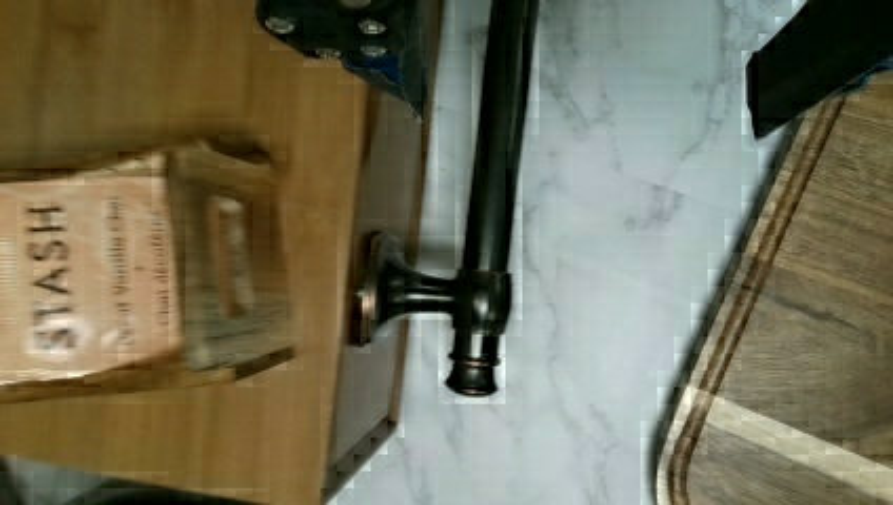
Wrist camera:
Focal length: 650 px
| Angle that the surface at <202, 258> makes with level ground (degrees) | 86 |
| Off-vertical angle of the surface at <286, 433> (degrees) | 89 |
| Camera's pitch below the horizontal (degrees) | 81 |
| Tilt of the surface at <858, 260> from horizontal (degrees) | 1 |
